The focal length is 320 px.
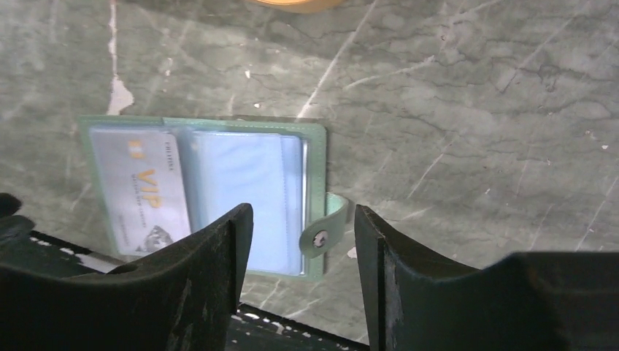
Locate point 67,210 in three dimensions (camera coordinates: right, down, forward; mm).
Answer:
(-188, 28, 238)

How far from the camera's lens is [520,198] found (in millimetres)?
170

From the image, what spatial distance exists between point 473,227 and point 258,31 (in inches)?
6.36

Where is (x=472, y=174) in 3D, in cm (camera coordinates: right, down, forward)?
(8.5, 0.0, 17.1)

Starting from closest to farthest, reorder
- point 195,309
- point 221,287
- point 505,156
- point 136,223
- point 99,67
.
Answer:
point 195,309, point 221,287, point 505,156, point 99,67, point 136,223

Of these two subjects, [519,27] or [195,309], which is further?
[519,27]

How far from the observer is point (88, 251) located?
250 millimetres

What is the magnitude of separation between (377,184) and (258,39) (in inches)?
4.07

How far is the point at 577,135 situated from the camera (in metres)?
0.155

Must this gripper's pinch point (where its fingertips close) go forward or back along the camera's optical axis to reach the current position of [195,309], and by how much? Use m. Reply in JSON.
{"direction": "back", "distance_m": 0.066}

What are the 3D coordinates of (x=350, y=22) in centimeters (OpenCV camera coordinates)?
(1.8, -7.5, 15.7)

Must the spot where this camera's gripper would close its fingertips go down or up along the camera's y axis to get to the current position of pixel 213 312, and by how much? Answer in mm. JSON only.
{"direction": "down", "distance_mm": 24}

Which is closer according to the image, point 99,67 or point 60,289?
point 60,289

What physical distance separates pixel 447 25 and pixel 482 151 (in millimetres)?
66

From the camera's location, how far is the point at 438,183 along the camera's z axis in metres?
0.176

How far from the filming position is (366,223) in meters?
0.117

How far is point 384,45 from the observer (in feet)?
0.516

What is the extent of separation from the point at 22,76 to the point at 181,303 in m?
0.224

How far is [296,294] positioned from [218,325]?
125 millimetres

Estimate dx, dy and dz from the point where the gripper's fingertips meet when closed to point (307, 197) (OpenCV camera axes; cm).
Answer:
(0.1, -0.5, 3.7)

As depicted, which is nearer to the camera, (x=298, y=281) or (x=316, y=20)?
(x=316, y=20)

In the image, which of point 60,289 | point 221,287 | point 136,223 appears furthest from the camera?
point 136,223

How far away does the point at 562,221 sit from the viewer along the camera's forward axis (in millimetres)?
170

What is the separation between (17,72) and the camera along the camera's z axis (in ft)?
0.668

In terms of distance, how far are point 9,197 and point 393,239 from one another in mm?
221

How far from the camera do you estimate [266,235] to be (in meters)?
0.199

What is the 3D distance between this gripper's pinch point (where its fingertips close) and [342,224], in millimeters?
48
